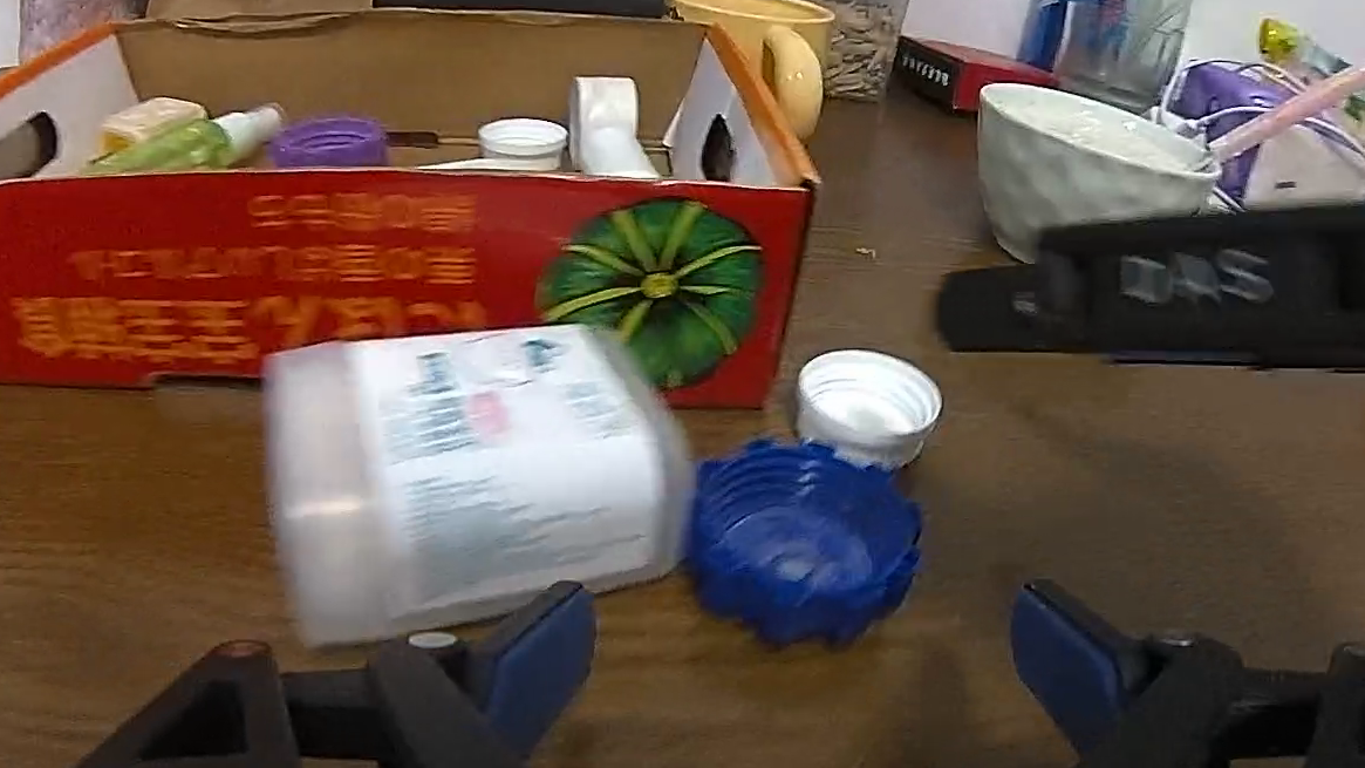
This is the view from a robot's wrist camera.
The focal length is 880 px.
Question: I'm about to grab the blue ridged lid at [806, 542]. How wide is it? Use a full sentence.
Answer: The real-world width of the blue ridged lid at [806, 542] is close to 5.0cm.

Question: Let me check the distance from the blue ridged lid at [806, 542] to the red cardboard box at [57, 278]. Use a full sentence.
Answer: A string stretched from the blue ridged lid at [806, 542] to the red cardboard box at [57, 278] would measure 22.1cm.

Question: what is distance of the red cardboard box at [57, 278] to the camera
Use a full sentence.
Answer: Along the camera's viewing axis, the red cardboard box at [57, 278] is 17.9cm out.

